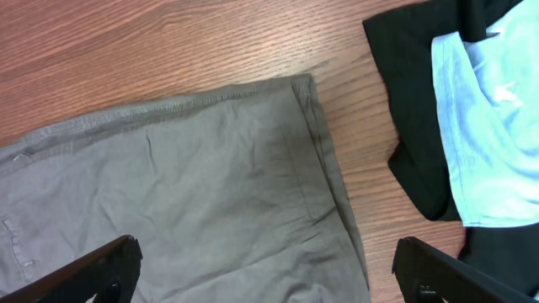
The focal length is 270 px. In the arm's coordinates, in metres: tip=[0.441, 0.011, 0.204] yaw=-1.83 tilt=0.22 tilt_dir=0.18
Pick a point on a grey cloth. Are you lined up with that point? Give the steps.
Grey cloth: at (199, 172)
Going straight down, the gripper lands at: (286, 138)
Error right in the picture ≈ -0.102 m
Error up in the picture ≈ -0.044 m
Picture right, in the arm's axes = (cos(yaw), sin(yaw)) = (cos(-1.83), sin(-1.83)) = (-0.256, -0.967)
Picture up, in the arm's axes = (-sin(yaw), cos(yaw)) = (0.967, -0.256)
Move = error right * picture right + error up * picture up = -0.102 * (-0.256, -0.967) + (-0.044) * (0.967, -0.256) = (-0.016, 0.110) m
Target = tip + move = (0.441, 0.011) + (-0.016, 0.110) = (0.425, 0.121) m
Distance to move = sqrt((-0.016)^2 + 0.110^2) = 0.111 m
Lined up (within 0.02 m)? 0.111 >= 0.02, so no
